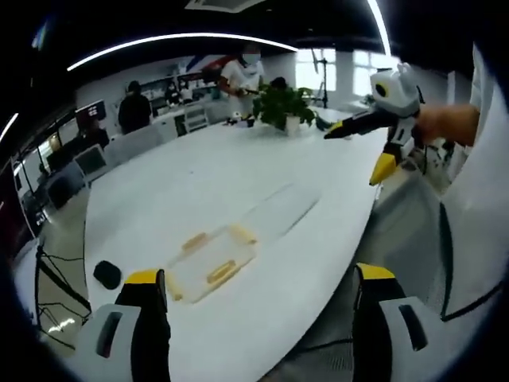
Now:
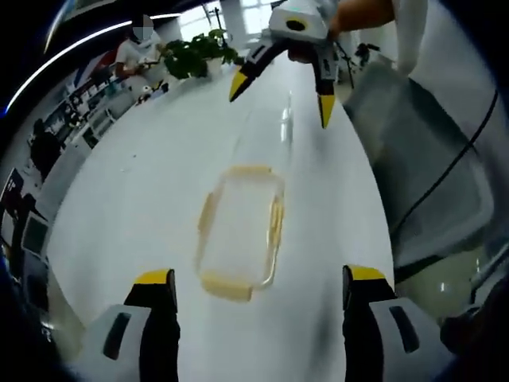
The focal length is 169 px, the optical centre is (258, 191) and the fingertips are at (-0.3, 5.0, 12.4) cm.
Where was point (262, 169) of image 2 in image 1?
[248, 238]
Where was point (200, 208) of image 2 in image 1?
[193, 236]
